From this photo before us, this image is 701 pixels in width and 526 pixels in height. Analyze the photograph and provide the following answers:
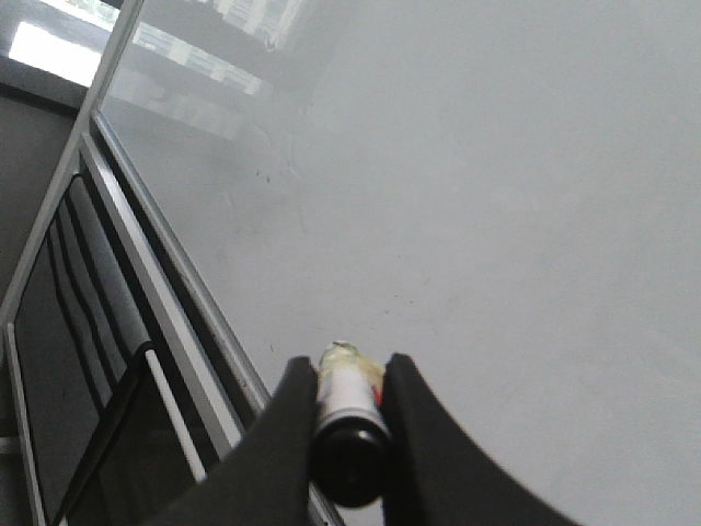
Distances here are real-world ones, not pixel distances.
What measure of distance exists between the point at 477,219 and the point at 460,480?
0.798 ft

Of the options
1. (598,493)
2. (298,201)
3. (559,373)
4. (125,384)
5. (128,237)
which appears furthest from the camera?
(128,237)

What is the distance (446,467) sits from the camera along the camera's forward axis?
0.07 metres

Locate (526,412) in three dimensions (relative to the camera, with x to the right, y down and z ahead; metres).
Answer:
(0.084, 0.079, 0.263)

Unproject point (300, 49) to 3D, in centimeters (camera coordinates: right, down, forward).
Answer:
(-4.5, -17.0, 45.3)

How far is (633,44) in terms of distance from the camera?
25.9 cm

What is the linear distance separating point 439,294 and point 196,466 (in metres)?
0.28

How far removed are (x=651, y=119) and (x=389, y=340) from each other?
7.16 inches

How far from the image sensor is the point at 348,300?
360 millimetres

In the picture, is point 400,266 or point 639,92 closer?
point 639,92

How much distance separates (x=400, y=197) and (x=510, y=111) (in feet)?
0.28

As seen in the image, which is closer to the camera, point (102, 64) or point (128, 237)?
point (128, 237)

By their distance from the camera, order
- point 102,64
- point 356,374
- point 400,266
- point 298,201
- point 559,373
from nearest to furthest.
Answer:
point 356,374 < point 559,373 < point 400,266 < point 298,201 < point 102,64

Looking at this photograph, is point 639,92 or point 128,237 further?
point 128,237

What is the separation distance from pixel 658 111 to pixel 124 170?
0.60m

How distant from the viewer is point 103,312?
630 millimetres

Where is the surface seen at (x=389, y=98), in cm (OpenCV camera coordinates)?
(2.4, -10.5, 36.8)

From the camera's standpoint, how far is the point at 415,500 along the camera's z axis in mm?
69

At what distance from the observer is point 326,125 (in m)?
0.41

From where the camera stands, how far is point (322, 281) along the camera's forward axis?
15.04 inches

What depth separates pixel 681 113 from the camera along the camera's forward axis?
9.42 inches

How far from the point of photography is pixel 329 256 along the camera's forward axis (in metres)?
0.38

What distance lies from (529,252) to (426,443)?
0.21m
